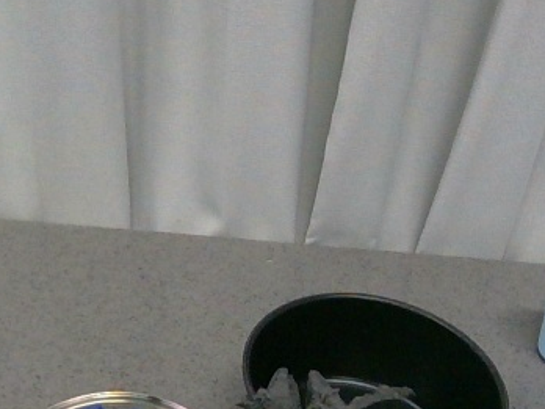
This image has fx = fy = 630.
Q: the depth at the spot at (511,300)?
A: Roughly 64.9 centimetres.
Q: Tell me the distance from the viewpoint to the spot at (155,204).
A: It's roughly 69.3 centimetres from the lens.
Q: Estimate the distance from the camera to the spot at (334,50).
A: Roughly 61.7 centimetres.
